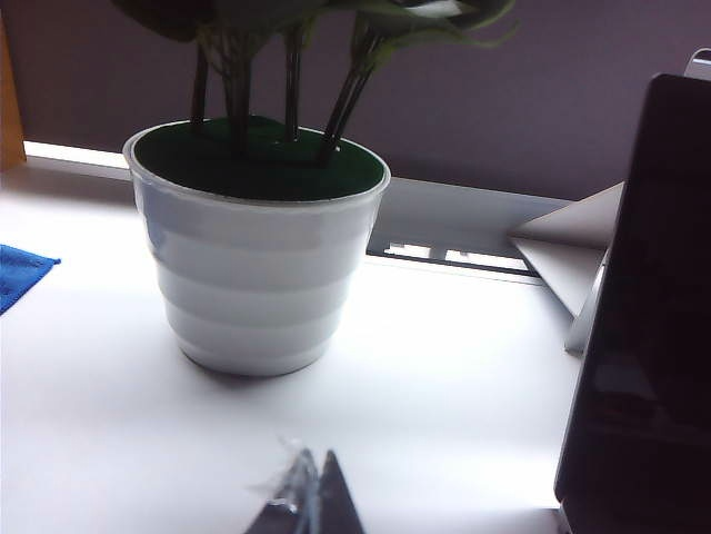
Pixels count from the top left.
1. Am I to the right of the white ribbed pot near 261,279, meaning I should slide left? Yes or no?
Yes
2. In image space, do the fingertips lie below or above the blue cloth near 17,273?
In the frame, the fingertips are below the blue cloth near 17,273.
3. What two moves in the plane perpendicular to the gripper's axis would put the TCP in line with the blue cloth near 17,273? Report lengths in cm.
Move the gripper 26.4 cm to the left and 11.5 cm down.
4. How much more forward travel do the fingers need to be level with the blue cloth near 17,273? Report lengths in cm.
About 27.6 cm along the axis.
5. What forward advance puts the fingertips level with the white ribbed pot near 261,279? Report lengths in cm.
Roughly 17.9 cm ahead of the tips.
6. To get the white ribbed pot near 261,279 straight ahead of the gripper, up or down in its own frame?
It's down in the gripper's frame.
